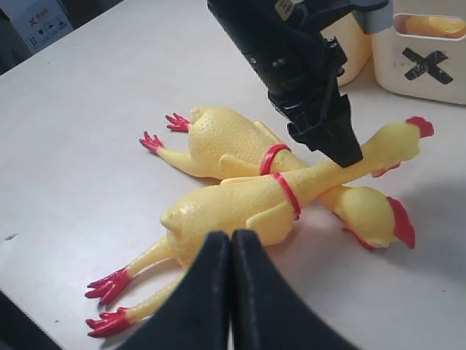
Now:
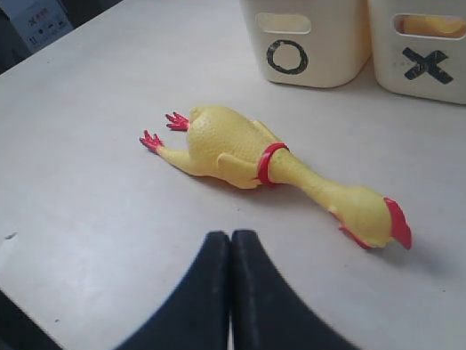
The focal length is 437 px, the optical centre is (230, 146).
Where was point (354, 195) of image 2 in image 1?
[355, 195]
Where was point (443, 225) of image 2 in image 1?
[444, 225]
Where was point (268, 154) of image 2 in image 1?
[270, 155]
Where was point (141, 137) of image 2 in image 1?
[141, 138]
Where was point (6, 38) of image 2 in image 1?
[6, 39]
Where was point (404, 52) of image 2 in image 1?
[404, 52]
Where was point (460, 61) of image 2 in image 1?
[460, 61]
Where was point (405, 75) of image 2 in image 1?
[406, 75]
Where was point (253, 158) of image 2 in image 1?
[255, 160]
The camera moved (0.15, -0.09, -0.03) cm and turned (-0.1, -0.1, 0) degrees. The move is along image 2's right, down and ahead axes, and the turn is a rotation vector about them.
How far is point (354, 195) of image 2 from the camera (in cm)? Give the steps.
In image 1: (355, 195)
Lens distortion: small
With the camera's turn undone = (355, 195) rotated by (0.1, 0.1, 0) degrees = (356, 194)
Shift in x = 356 − 354 = 2 px, too small to triangulate
Estimated depth ≈ 40.2 cm
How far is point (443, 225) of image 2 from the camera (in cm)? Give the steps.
In image 1: (444, 225)
Lens distortion: small
With the camera's turn undone = (444, 225) rotated by (0.1, 0.1, 0) degrees = (445, 224)
Shift in x = 445 − 443 = 2 px, too small to triangulate
Estimated depth ≈ 41.0 cm
